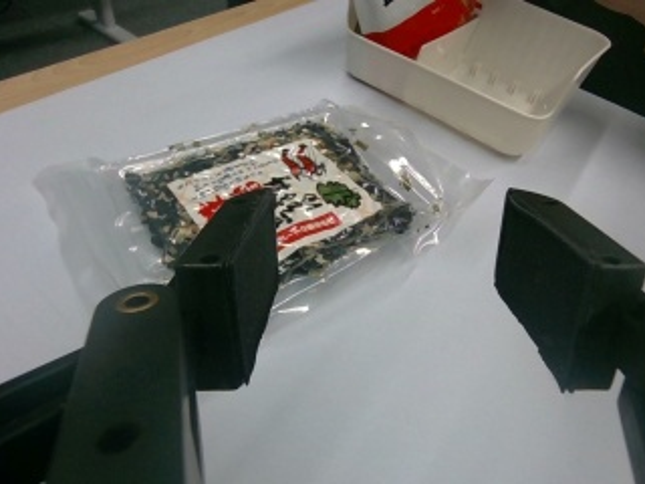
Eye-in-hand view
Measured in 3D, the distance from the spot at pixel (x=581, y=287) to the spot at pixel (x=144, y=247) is 25.8 cm.
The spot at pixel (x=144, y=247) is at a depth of 28.0 cm.
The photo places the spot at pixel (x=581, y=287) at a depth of 7.3 cm.
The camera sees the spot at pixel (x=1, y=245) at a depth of 28.5 cm.
